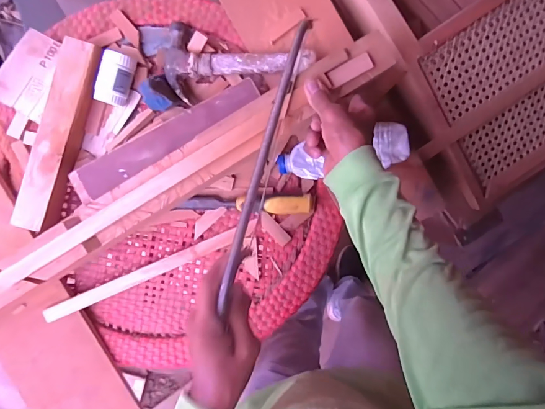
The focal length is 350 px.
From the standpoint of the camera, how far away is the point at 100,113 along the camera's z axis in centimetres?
56.0

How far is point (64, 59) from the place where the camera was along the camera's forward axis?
516 millimetres

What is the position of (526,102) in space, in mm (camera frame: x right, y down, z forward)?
(428, -172, 566)

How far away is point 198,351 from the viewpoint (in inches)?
14.16

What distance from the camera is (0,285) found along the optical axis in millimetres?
458

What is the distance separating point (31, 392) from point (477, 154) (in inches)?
33.19

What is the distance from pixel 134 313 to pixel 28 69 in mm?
424

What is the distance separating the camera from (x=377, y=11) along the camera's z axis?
19.90 inches

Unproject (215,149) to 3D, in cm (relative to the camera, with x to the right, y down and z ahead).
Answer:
(-7.1, -7.0, 43.5)

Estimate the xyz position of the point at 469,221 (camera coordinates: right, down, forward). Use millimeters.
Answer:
(357, 30, 625)

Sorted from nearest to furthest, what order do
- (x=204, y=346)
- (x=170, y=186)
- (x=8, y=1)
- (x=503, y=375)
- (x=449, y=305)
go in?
(x=503, y=375) → (x=449, y=305) → (x=204, y=346) → (x=170, y=186) → (x=8, y=1)

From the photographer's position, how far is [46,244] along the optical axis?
1.471ft

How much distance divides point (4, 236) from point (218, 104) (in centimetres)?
39.6

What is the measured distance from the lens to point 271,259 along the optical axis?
1.911 feet

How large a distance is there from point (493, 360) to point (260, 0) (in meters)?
0.540

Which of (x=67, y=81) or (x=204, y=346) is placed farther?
(x=67, y=81)

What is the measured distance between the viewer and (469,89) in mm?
547

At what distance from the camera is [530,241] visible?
1453mm

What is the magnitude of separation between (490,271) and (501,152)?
3.639ft

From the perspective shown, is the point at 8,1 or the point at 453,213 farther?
the point at 8,1

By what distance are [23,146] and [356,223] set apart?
1.791ft

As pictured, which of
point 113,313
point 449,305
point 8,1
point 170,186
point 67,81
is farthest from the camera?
point 8,1
